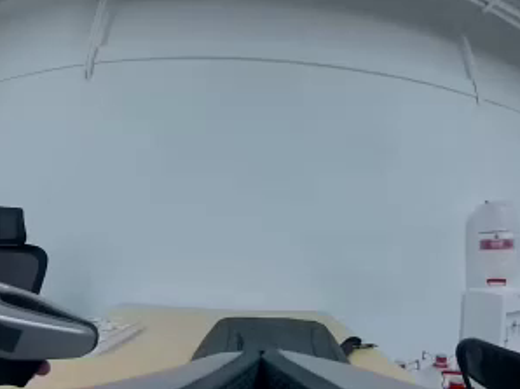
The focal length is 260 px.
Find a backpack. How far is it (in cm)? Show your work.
Position in the image: (260, 341)
Opposite edges: (205, 336), (336, 340)
Apparent size = √((336 − 205)² + (340 − 336)²) = 131 px
Real size ≈ 32.3 cm
Depth = focal length × real size ÷ apparent size = 260 × 32.3 ÷ 131 = 64.1 cm
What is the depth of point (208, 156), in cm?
121.6
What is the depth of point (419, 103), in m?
1.313
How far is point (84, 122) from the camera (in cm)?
119.6
